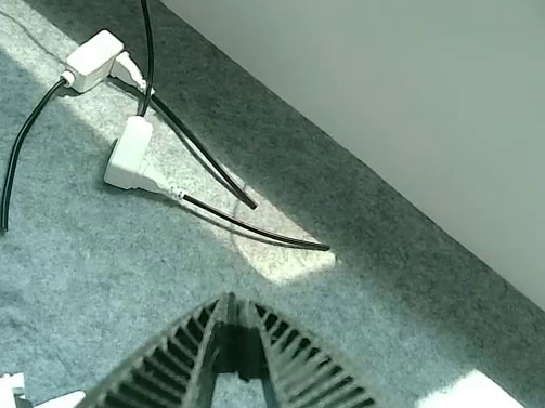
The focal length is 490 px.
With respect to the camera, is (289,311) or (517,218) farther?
(517,218)

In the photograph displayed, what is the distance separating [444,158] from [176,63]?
250mm

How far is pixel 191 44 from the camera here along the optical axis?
459 mm

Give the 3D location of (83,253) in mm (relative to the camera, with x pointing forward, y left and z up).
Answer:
(335, 128, -34)

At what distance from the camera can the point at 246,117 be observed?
44.1cm

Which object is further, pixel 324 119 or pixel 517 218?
pixel 324 119

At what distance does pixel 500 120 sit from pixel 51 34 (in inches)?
14.28

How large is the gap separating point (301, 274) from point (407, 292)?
3.87 inches

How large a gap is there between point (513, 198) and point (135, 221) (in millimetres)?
300

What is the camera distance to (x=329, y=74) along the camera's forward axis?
1.384ft

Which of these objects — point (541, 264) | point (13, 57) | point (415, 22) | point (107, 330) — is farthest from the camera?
point (541, 264)

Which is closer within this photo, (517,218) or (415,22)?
(415,22)

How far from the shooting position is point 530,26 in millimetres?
310

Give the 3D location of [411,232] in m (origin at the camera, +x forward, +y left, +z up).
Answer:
(0.447, -0.127, -0.026)

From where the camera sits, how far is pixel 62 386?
11.56 inches

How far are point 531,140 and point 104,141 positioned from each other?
0.32 metres

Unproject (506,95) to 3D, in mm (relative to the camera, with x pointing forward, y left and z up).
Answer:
(347, -166, 77)

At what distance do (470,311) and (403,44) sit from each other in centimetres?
23.6

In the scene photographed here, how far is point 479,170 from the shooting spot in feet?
1.31

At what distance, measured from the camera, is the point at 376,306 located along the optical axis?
397mm

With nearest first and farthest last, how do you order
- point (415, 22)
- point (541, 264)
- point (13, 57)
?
point (415, 22) < point (13, 57) < point (541, 264)

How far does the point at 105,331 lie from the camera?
316 mm

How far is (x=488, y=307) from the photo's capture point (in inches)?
17.22
